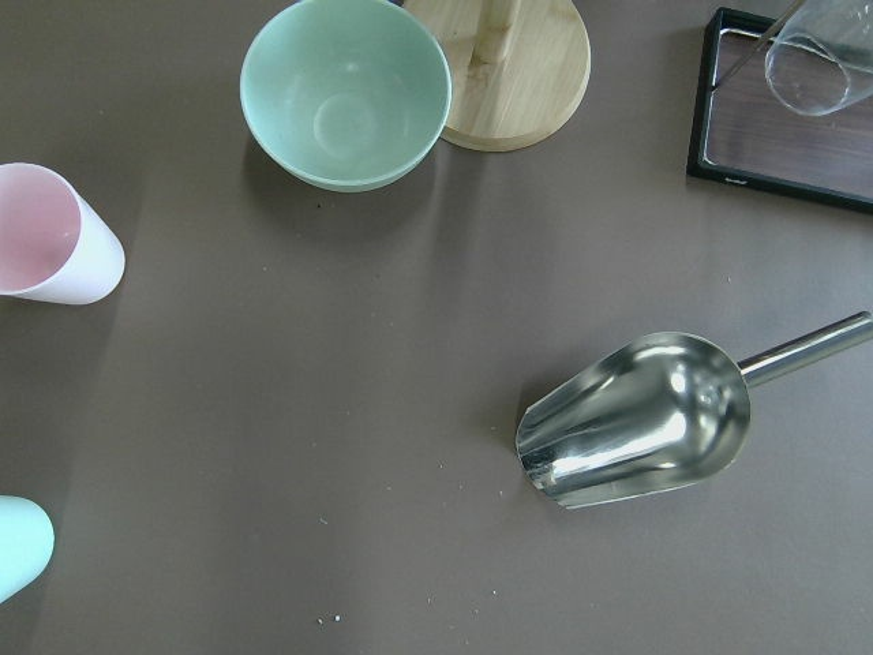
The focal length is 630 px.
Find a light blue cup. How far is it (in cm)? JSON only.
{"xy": [347, 78], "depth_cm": 45.3}
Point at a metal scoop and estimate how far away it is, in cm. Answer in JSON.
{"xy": [652, 419], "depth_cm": 41.7}
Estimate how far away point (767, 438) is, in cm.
44.4
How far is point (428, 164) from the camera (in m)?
0.460
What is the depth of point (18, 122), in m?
0.447
